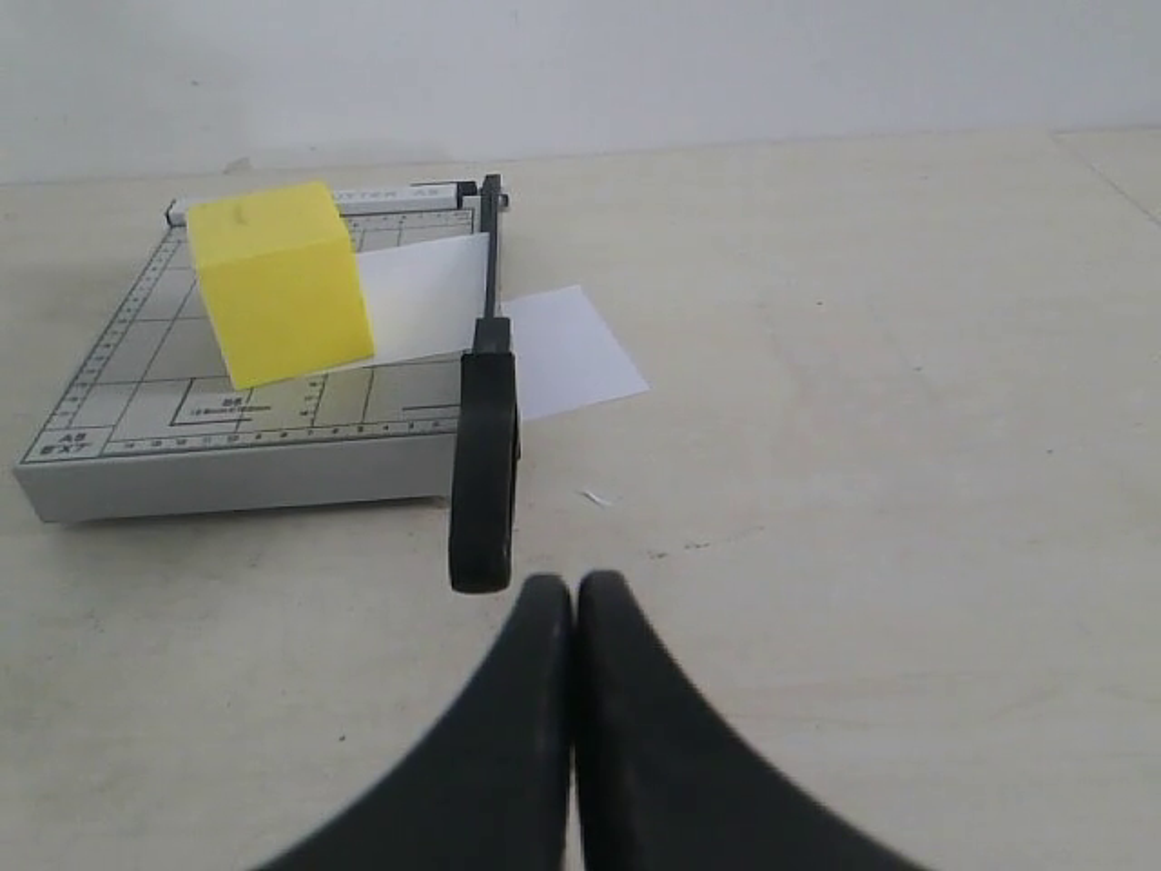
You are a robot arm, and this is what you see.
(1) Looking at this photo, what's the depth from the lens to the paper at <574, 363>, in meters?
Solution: 0.454
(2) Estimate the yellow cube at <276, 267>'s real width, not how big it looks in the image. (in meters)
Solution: 0.060
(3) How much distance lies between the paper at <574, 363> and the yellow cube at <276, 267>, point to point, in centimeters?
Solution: 15.6
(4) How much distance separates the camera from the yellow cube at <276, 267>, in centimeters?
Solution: 35.8
